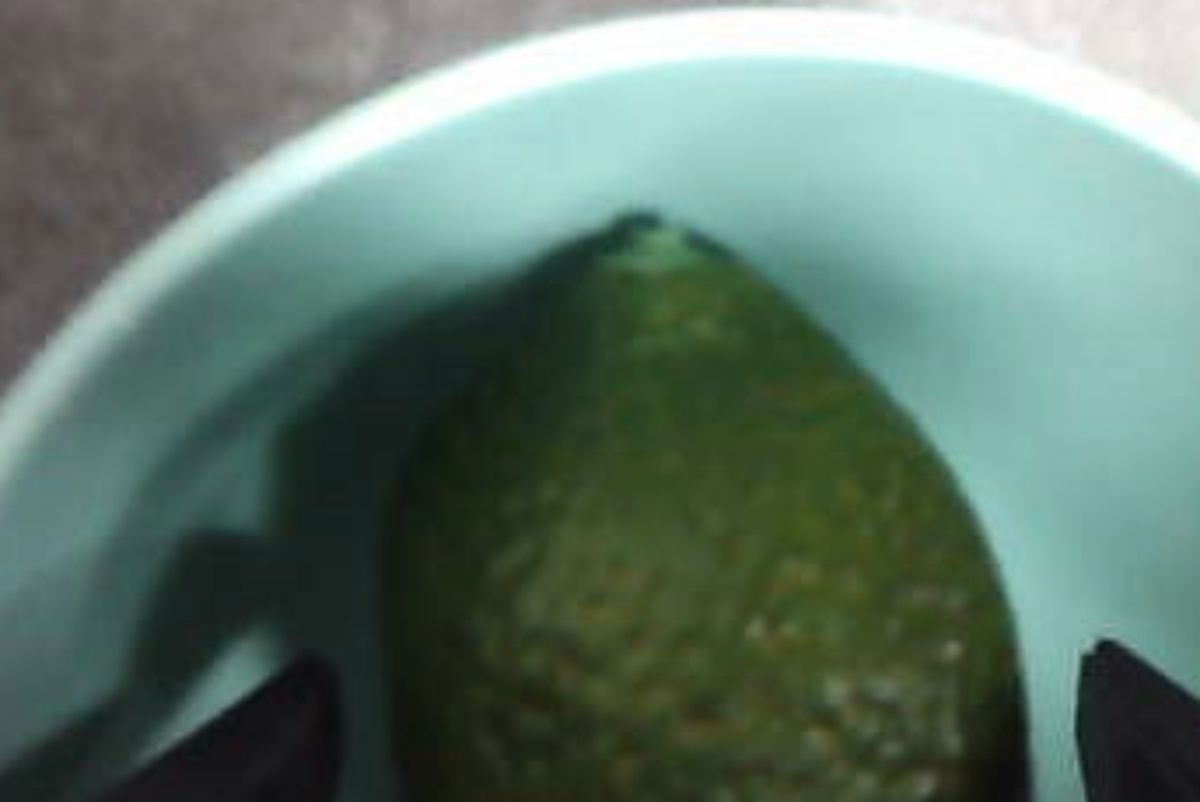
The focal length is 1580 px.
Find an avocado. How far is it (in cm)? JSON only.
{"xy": [708, 681], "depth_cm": 10.2}
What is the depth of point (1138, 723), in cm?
10.6
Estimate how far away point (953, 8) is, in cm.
17.1
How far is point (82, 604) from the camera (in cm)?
11.4
